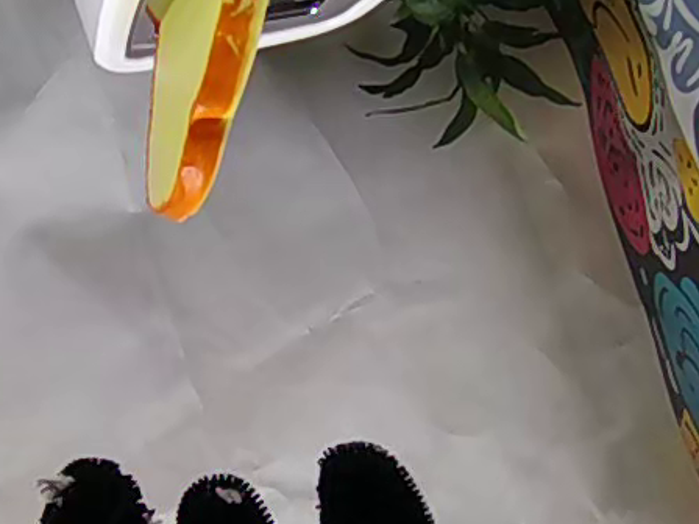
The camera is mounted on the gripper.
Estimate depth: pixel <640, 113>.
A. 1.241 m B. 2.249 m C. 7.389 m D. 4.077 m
A

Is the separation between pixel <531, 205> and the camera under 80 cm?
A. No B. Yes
A

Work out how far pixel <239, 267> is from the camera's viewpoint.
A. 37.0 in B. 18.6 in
A

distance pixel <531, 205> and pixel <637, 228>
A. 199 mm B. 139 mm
A

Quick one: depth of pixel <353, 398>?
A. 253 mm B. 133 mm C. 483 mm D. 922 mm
D

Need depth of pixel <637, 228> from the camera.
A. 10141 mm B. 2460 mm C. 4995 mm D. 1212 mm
D

